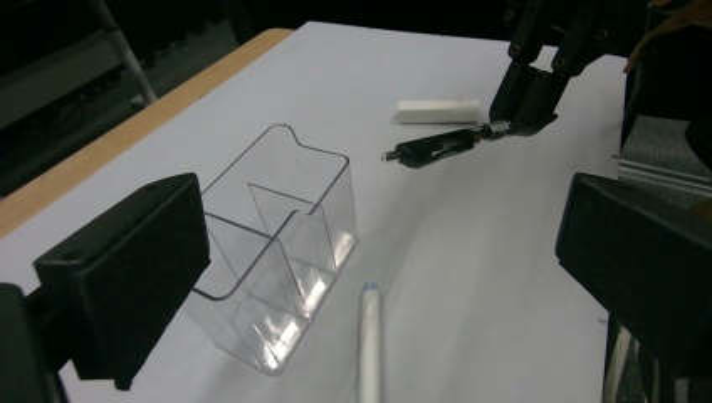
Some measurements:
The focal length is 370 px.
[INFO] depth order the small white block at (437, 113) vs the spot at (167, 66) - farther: the spot at (167, 66)
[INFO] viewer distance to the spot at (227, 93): 19.9 inches
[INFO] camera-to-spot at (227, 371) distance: 9.6 inches
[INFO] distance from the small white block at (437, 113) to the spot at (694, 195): 51.3 inches
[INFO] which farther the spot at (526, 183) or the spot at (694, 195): the spot at (694, 195)
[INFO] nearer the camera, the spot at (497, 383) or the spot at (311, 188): the spot at (497, 383)
